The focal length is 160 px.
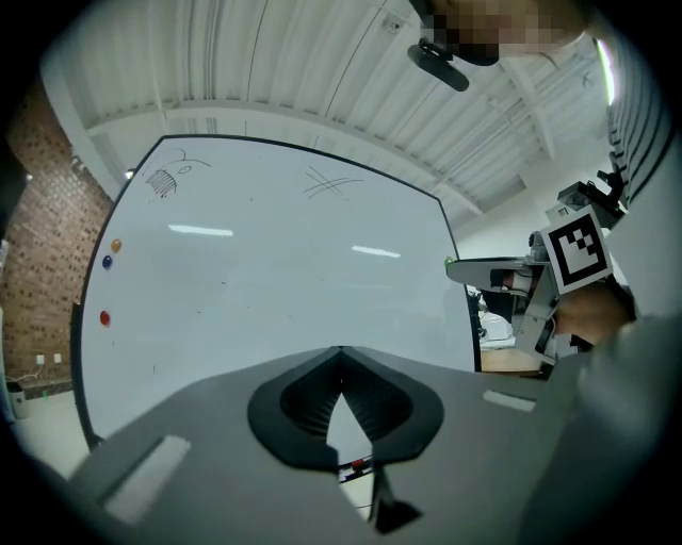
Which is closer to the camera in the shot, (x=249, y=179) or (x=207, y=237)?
(x=207, y=237)

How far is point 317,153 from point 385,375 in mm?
619

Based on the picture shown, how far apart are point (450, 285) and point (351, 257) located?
1.356 ft

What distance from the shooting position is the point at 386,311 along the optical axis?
1.267 feet

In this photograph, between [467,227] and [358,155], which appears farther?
[467,227]

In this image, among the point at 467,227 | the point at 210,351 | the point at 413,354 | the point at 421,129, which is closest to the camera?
the point at 210,351

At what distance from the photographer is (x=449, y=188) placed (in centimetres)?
208.4

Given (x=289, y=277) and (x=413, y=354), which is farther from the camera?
(x=413, y=354)

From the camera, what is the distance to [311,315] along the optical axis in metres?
0.314

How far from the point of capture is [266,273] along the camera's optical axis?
305 millimetres

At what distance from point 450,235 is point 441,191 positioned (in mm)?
2256

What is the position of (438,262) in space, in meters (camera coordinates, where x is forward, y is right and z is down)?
(0.541, 0.356, -0.033)

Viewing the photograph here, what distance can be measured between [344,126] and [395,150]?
2.238 ft

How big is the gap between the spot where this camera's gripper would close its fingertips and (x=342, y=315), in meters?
0.233

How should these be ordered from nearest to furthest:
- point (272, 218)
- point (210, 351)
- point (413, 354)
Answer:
point (210, 351) → point (272, 218) → point (413, 354)

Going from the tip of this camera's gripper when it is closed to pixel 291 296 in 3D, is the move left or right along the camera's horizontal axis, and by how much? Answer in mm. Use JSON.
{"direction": "left", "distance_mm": 108}

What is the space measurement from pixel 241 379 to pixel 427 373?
0.093 metres

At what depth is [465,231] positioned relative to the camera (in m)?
3.003

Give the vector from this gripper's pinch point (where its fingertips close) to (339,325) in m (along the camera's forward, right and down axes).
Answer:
(0.220, -0.013, 0.061)

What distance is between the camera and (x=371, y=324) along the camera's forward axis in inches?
14.13

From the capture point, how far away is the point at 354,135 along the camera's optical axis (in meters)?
1.360

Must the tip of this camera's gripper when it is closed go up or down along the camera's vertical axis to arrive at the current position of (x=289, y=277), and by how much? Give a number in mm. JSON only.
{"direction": "up", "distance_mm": 41}

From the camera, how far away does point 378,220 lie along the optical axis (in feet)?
1.569

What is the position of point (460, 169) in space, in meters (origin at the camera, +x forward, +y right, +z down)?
(1.833, 1.772, -1.517)

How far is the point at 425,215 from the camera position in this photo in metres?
0.609

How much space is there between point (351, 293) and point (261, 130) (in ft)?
6.321

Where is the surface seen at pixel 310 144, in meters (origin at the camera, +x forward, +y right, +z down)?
(1.511, -0.349, -1.429)
